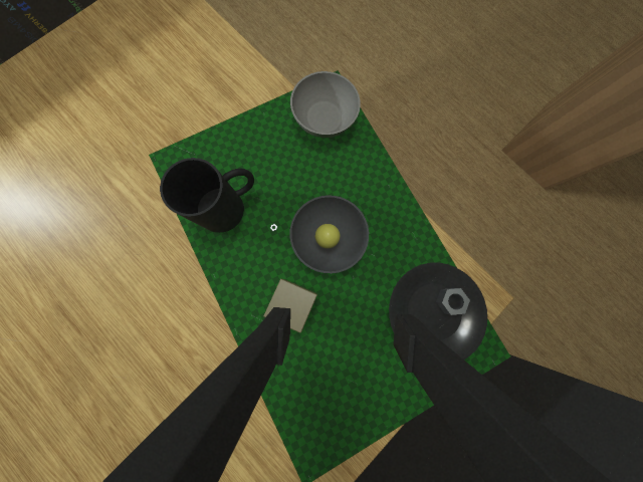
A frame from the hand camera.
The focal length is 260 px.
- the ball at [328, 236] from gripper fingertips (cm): 26.8
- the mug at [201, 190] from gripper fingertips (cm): 37.7
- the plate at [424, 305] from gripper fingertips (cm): 33.6
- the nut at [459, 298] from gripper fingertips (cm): 35.4
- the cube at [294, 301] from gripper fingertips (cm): 24.2
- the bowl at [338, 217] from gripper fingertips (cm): 31.9
